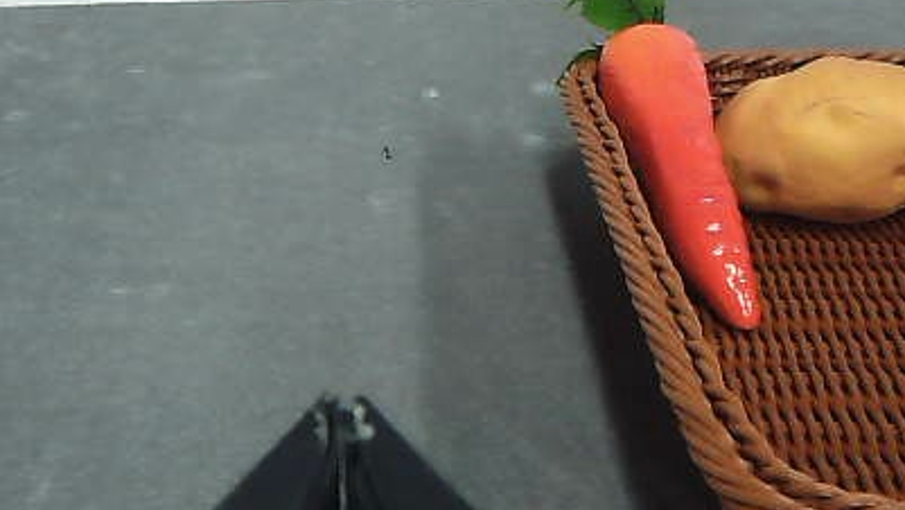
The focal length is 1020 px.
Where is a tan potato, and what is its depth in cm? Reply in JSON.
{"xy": [838, 138], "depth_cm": 39.3}
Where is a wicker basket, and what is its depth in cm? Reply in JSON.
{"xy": [863, 432], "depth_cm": 31.2}
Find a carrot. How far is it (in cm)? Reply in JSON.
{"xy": [653, 86], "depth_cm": 41.5}
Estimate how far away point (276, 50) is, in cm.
67.4
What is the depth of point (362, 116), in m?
0.568
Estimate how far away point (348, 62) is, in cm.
64.9
